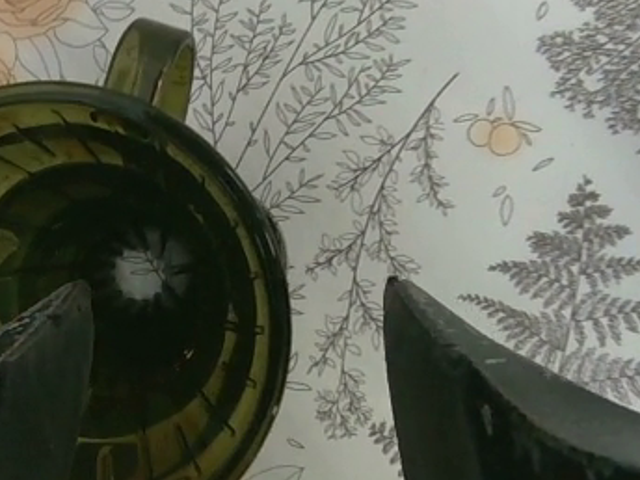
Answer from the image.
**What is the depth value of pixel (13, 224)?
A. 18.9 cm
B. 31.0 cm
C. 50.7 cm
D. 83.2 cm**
A

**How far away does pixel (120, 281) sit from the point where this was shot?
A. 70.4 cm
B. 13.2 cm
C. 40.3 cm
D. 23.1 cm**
D

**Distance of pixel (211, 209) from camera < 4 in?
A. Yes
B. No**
B

